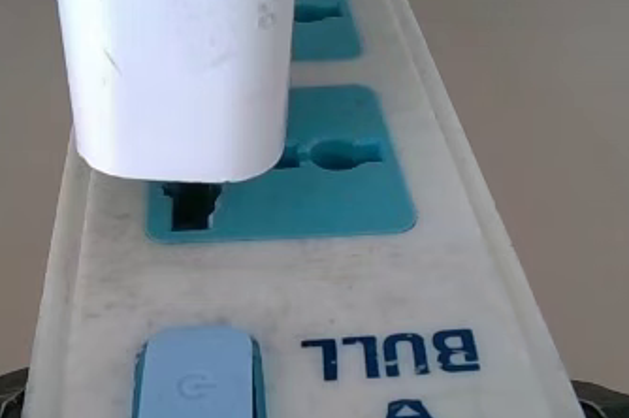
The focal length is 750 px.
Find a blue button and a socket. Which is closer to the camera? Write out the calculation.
Blue button: at (196, 415), depth ≈ 6.8 cm
Socket: at (326, 187), depth ≈ 9.2 cm
Comparison: 6.8 < 9.2
Closer to the camera: blue button
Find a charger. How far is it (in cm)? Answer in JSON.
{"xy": [164, 17], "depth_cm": 6.7}
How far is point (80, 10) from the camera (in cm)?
6.8
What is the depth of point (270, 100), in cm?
7.6
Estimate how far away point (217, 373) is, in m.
0.071
